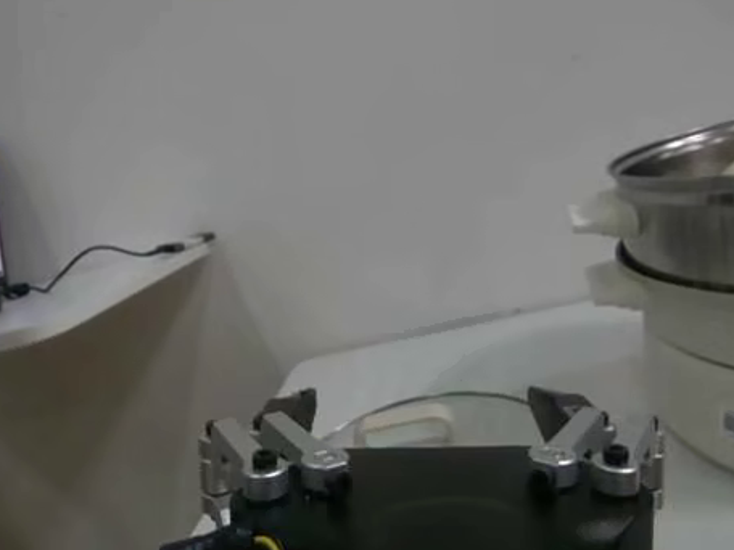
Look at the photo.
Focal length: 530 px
<question>When you look at this picture and think about how far things are from the camera, which would you say is nearer, the point at 226,372 or the point at 633,282?</question>
<answer>point at 633,282</answer>
<question>Relative to the point at 411,436, how far back does the point at 121,132 sit, in cm? No need to be exact. Leave out the unit.</question>
<answer>33</answer>
<question>From this vantage point, how far off is the point at 417,336, in cm? No need to be exact. Leave out the unit.</question>
<answer>78</answer>
<question>From the camera, how far is the point at 596,299, in cm? No need to be exact. Leave out the unit.</question>
<answer>41</answer>
<question>In this picture, how far from the camera is the point at 660,7, in cm? No need to be exact. Leave out the unit.</question>
<answer>62</answer>
